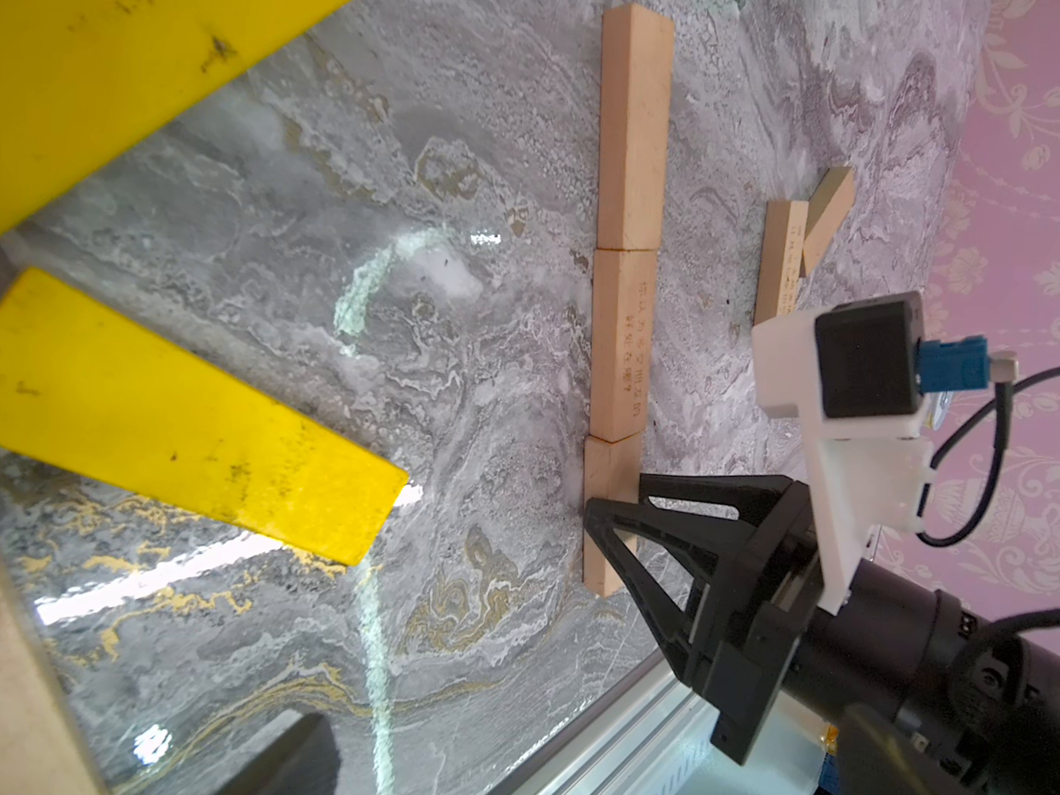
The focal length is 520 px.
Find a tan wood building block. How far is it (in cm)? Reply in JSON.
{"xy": [637, 32], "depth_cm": 17.9}
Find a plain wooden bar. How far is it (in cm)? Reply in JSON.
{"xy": [786, 211], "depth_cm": 29.4}
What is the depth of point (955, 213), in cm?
62.7
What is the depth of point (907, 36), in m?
0.39
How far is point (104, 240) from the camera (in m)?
0.11
